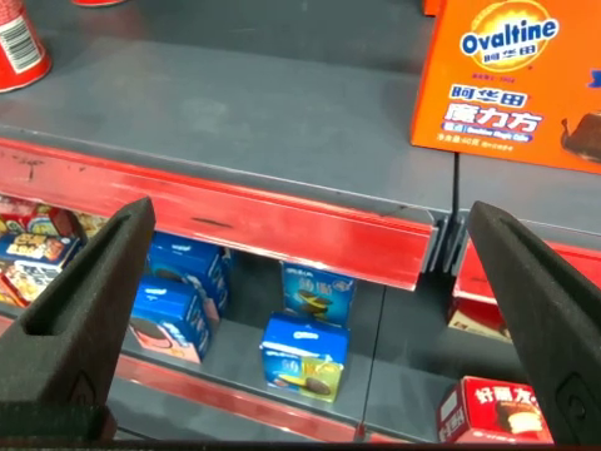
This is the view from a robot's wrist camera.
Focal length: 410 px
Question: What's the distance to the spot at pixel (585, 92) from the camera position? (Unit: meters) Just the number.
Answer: 0.212

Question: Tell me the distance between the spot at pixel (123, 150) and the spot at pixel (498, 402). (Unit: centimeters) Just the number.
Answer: 45.7

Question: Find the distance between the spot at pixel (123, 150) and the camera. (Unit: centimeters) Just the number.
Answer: 26.2

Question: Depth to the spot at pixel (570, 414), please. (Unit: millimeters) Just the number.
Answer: 82

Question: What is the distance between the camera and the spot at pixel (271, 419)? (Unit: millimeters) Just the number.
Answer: 576

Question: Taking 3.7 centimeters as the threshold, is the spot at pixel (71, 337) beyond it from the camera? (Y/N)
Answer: Y

